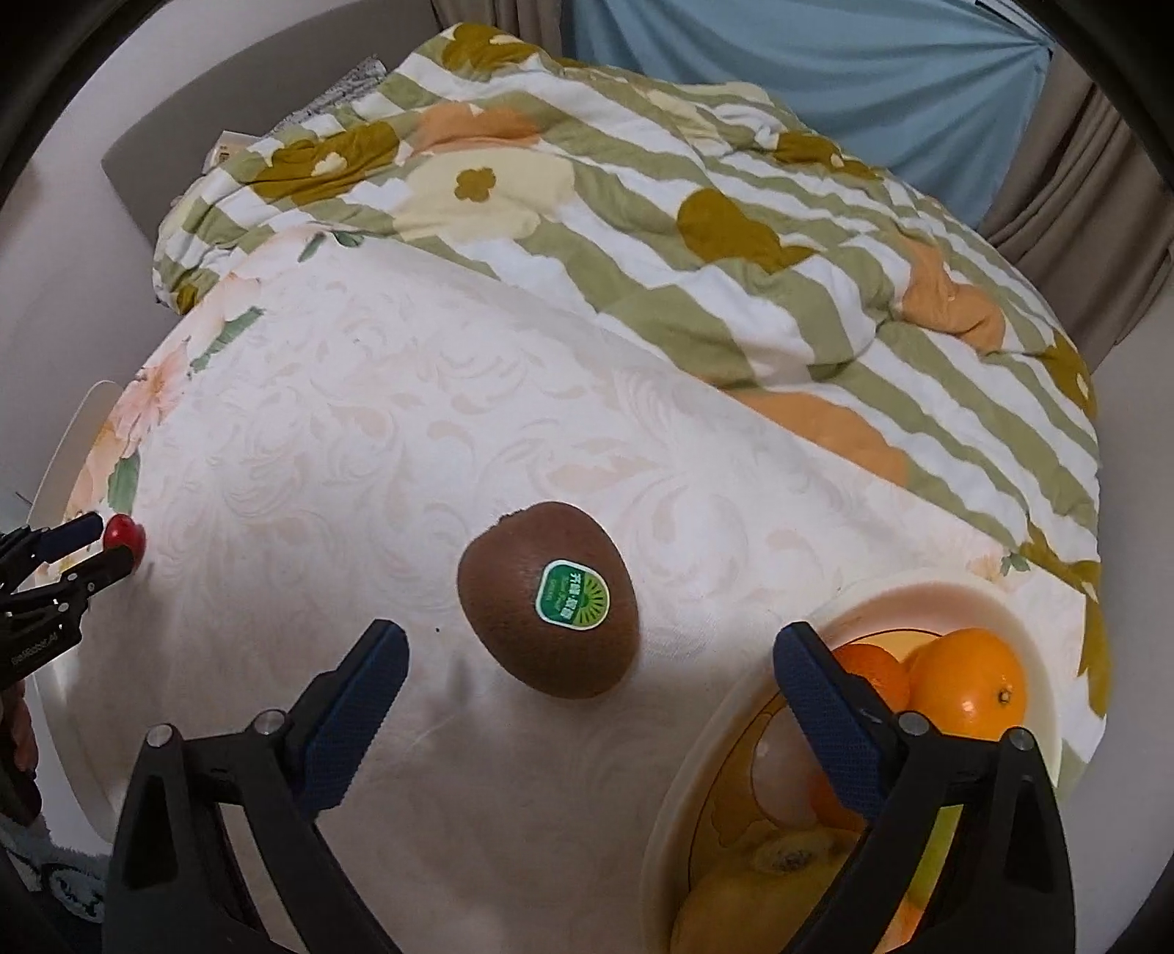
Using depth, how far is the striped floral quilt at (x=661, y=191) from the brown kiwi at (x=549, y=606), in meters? They're about 0.574m apart.
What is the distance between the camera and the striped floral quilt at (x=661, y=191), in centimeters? Somewhere near 48.2cm.
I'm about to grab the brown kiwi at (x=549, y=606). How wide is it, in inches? Probably around 2.0in.
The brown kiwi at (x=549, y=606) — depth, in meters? I'd say 0.121m.
